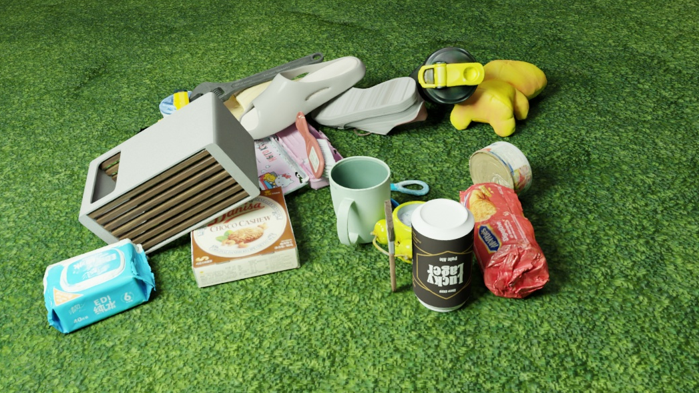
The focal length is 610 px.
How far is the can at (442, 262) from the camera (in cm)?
73.4
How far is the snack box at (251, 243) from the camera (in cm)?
88.3
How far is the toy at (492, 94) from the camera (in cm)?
110.1
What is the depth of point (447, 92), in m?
1.029
